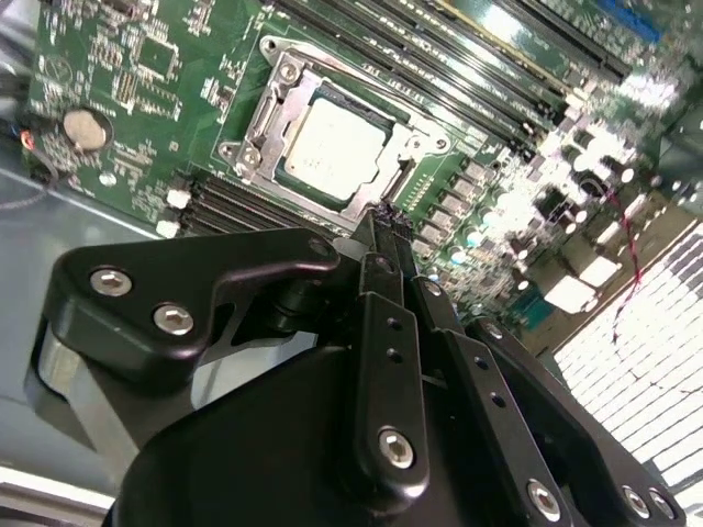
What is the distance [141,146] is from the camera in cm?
22.4

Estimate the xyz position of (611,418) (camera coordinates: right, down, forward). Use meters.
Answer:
(0.122, 0.074, 0.200)

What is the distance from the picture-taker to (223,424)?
63 mm

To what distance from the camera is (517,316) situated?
0.912ft

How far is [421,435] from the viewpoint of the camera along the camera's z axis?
6.8 centimetres

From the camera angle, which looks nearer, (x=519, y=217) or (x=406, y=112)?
(x=406, y=112)

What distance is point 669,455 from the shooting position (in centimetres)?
17.4

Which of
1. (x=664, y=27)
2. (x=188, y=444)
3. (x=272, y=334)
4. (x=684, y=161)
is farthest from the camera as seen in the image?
(x=684, y=161)

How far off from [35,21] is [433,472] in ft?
0.852

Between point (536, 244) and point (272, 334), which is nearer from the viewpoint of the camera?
point (272, 334)

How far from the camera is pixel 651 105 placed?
0.685ft

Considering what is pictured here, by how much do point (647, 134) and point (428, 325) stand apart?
187 mm

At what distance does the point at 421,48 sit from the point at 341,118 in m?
0.047

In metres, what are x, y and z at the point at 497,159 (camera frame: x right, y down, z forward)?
(0.076, -0.053, 0.225)

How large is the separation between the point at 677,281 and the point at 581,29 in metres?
0.123

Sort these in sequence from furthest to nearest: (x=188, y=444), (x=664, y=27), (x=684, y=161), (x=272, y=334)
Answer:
(x=684, y=161) → (x=664, y=27) → (x=272, y=334) → (x=188, y=444)

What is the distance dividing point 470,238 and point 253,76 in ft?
0.460

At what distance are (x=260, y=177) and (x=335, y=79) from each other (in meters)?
0.063

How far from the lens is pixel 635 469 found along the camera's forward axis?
0.280ft

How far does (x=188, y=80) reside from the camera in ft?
0.675

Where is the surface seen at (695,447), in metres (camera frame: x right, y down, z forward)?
(0.134, 0.072, 0.167)

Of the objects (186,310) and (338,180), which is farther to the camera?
(338,180)

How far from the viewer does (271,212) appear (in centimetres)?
24.2
